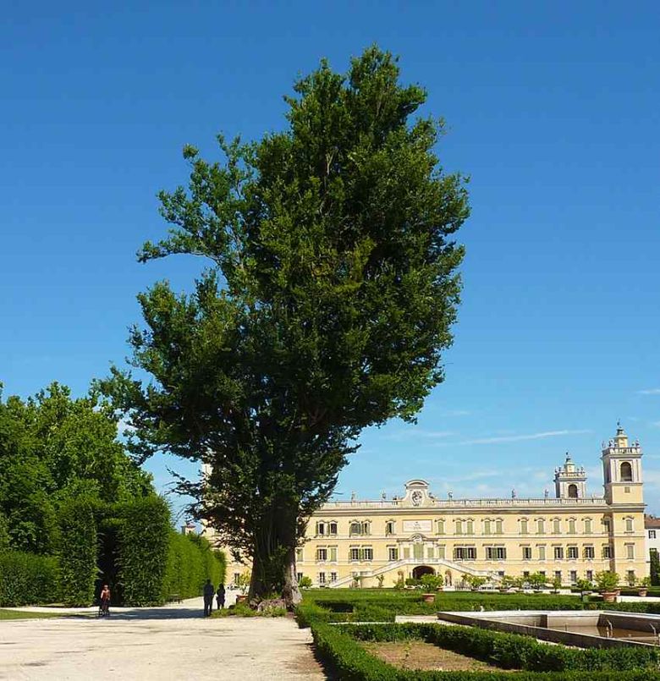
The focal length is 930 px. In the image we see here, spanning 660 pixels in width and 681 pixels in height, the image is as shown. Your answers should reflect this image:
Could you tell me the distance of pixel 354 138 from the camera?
2702 cm

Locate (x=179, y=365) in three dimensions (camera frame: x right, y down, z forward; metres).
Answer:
(-4.16, 0.68, 25.80)

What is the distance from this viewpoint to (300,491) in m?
26.0

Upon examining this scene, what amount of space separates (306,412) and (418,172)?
7.45m

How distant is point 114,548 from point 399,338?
742 inches

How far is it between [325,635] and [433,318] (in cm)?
1217

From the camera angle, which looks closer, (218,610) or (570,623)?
(570,623)

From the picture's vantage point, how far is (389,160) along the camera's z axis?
25.9 meters

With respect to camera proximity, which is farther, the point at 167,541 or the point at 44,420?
the point at 44,420

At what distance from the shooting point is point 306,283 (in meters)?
25.1

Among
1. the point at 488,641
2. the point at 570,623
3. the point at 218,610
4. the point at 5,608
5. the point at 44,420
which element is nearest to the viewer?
the point at 488,641

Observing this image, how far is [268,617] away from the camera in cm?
2577

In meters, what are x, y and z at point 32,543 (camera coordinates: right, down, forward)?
(-13.76, 9.39, 43.03)

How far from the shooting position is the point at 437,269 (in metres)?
26.4

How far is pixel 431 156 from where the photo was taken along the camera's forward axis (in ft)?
88.9

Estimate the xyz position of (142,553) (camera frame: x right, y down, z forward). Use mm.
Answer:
(-7371, 8386, 36594)

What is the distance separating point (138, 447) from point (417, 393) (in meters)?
8.08

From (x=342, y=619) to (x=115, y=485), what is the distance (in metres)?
27.7

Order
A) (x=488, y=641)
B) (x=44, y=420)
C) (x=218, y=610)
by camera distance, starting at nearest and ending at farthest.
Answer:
(x=488, y=641), (x=218, y=610), (x=44, y=420)

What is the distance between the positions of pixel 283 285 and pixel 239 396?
10.8 ft

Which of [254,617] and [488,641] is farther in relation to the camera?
[254,617]

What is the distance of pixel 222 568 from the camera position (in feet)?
229

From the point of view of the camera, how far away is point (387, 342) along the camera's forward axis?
25.6m
